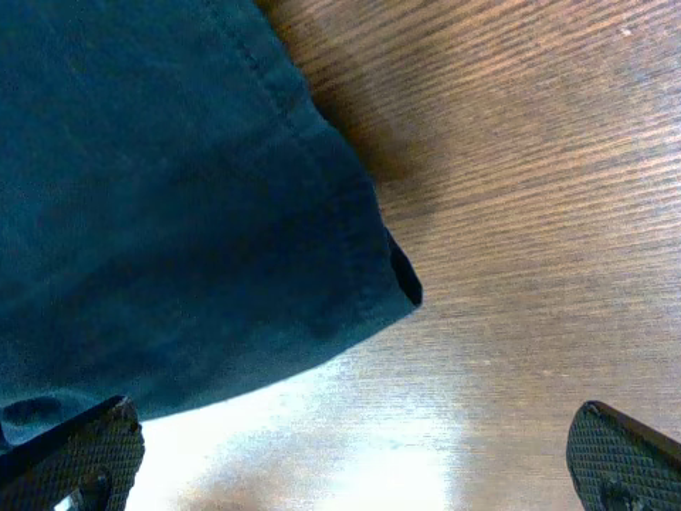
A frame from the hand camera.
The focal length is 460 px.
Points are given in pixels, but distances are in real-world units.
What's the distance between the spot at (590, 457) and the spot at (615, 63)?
Best guess: 0.086 metres.
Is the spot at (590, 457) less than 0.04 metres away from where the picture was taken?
no
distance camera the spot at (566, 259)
About 0.134 metres.
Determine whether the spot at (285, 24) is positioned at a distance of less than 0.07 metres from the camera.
no
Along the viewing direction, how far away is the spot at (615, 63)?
The spot at (615, 63) sits about 0.103 metres away.
